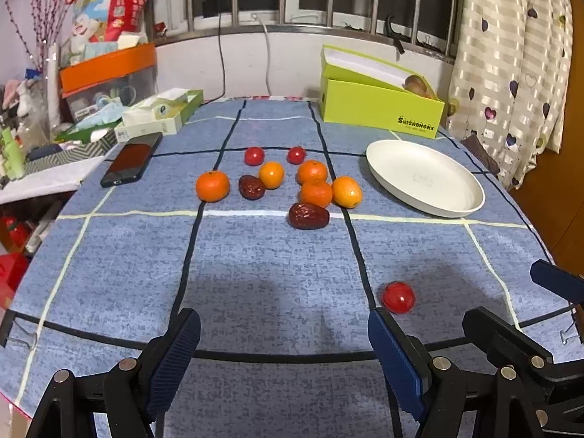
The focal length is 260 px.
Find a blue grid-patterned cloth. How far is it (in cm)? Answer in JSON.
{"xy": [280, 405], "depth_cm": 14.7}
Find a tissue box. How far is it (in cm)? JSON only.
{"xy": [166, 111], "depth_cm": 45.4}
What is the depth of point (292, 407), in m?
0.15
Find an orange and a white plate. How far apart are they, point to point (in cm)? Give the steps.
Orange: pixel (213, 184), depth: about 27.6 cm
White plate: pixel (426, 179), depth: about 33.9 cm
Gap in the image plane: about 29.7 cm
Depth gap = 33.9 - 27.6 = 6.3 cm
Total distance = sqrt(gap in the image plane^2 + depth gap^2) = sqrt(29.7^2 + 6.3^2) = 30.4 cm
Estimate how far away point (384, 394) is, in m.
0.15
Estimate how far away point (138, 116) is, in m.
0.43
